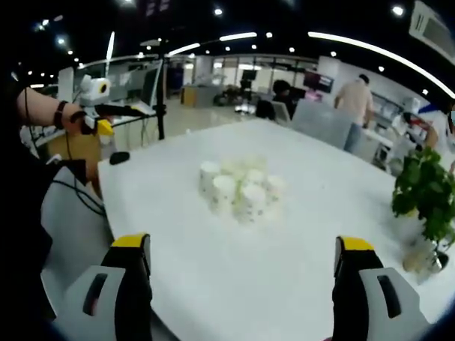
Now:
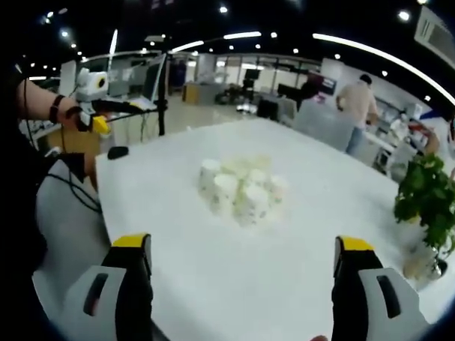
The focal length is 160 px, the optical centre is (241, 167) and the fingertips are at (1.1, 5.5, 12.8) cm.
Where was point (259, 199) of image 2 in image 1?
[256, 198]
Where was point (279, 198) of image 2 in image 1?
[276, 196]
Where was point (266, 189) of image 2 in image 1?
[263, 188]
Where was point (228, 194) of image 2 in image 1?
[226, 195]
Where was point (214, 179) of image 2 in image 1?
[212, 181]
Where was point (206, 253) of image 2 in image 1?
[206, 251]
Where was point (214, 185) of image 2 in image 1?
[213, 187]
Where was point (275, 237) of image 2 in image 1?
[273, 235]
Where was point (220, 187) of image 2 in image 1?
[219, 189]
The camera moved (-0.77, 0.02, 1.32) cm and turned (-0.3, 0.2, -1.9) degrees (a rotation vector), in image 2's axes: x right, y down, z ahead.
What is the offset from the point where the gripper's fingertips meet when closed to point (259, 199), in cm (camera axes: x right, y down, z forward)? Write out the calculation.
In image 1: (256, 198)
Lens distortion: small
Corrected for the turn = (256, 198) rotated by (0.3, -0.2, 1.9) degrees = (254, 198)
Disparity in x = 254 - 259 = -5 px, too small to triangulate
Depth by eye ≈ 30.6 cm
Right of the camera ≈ 3.5 cm
Down from the camera ≈ 6.3 cm
Offset = (right, down, depth) - fingertips = (3.5, 6.3, 30.6) - (1.1, 5.5, 12.8) = (2.4, 0.8, 17.8) cm
Between the fingers? no
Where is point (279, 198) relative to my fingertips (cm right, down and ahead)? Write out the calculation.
In image 1: (276, 196)
Lens distortion: small
Corrected for the turn = (276, 196) rotated by (0.3, -0.2, 1.9) degrees = (274, 196)
Disparity in x = 274 - 279 = -5 px, too small to triangulate
Depth by eye ≈ 36.0 cm
Right of the camera ≈ 8.8 cm
Down from the camera ≈ 7.1 cm
Offset = (right, down, depth) - fingertips = (8.8, 7.1, 36.0) - (1.1, 5.5, 12.8) = (7.7, 1.6, 23.2) cm
Between the fingers? no
